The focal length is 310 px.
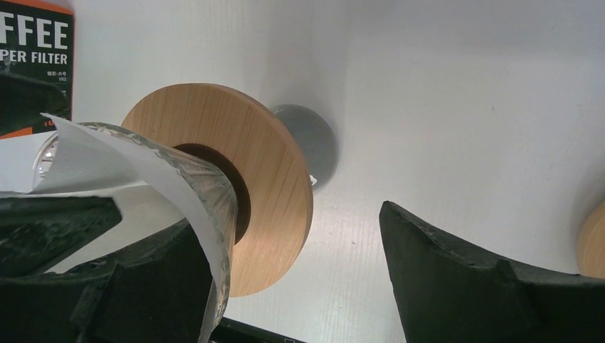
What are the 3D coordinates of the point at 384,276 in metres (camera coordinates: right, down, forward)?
(0.077, 0.102, 0.300)

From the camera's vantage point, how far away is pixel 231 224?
0.443 ft

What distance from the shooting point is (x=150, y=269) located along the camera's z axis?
0.252ft

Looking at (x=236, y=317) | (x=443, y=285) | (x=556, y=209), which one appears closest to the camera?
(x=443, y=285)

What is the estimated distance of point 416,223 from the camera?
4.34 inches

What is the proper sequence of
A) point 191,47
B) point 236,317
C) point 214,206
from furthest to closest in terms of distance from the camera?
point 236,317 → point 191,47 → point 214,206

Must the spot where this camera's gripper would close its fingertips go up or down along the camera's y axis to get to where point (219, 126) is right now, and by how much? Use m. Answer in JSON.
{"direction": "up", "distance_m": 0.039}

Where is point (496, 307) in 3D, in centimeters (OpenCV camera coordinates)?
(3.8, 2.7, 6.1)

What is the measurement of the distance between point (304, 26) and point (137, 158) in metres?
0.212

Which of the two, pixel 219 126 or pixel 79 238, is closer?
pixel 79 238

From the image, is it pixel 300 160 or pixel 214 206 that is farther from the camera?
pixel 300 160

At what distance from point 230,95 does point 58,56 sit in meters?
0.309

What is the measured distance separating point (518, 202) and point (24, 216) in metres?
0.298

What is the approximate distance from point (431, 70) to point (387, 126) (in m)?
0.055

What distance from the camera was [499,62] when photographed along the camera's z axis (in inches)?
8.88

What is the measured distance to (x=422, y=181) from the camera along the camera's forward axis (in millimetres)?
265

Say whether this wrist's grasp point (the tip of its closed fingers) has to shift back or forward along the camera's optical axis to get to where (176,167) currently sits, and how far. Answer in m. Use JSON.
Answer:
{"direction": "back", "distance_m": 0.053}

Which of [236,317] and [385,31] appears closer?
[385,31]

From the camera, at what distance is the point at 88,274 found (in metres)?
0.066

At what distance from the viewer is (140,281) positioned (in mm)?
73

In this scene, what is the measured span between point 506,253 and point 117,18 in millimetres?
434

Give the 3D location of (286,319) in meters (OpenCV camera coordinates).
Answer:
(-0.022, 0.169, 0.353)

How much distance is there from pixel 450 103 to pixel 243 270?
0.199 metres

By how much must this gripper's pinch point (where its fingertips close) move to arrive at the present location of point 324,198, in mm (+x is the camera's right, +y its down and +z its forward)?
(20, 9, 148)

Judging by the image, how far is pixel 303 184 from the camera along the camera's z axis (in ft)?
0.473

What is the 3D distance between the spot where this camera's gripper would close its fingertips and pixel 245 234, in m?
0.036

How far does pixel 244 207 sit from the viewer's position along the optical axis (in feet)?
0.513
